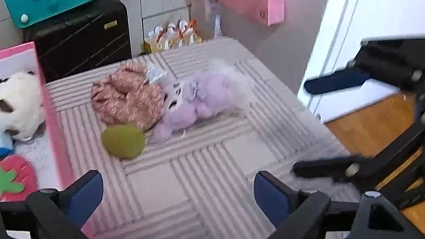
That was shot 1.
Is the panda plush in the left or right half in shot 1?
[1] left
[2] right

[1]

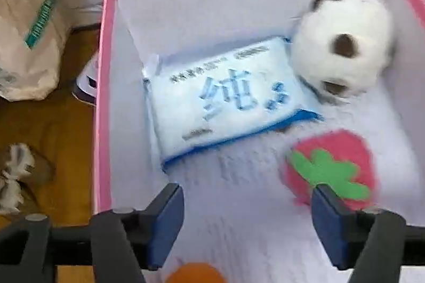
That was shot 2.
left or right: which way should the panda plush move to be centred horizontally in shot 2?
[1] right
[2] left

[2]

